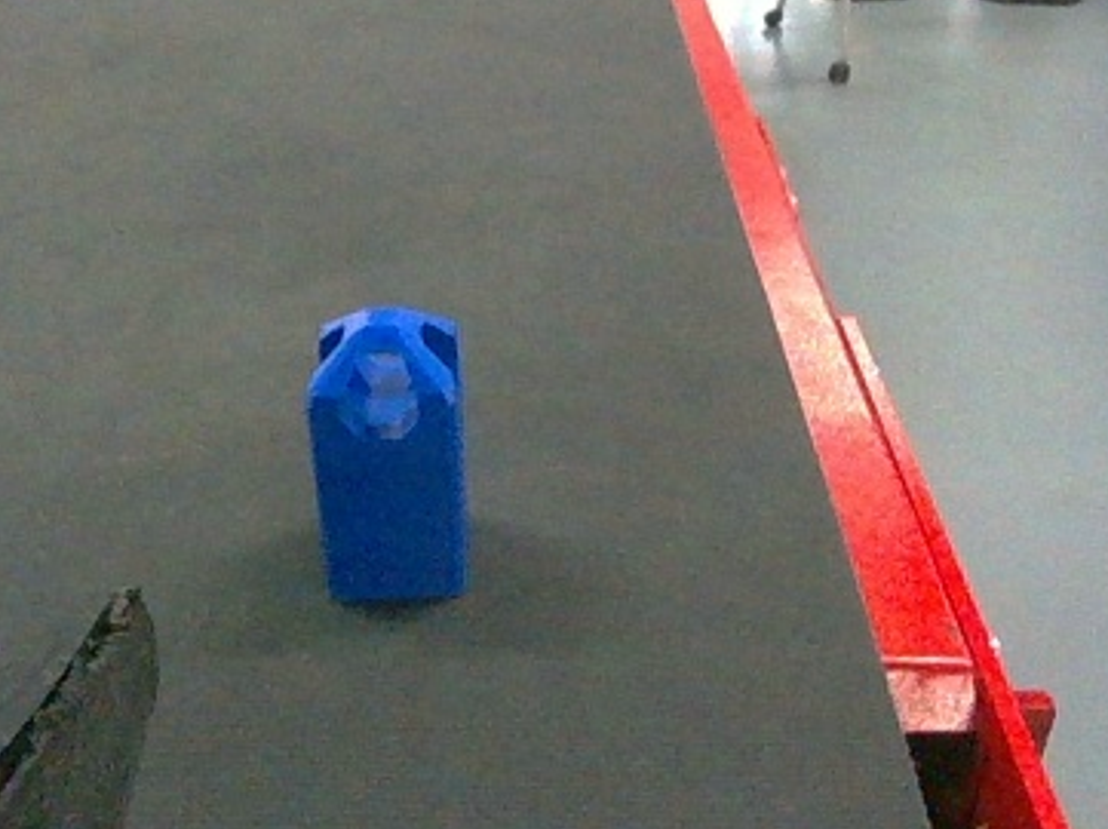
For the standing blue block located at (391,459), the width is 0.046 metres.
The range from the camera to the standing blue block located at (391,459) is 0.379 metres.
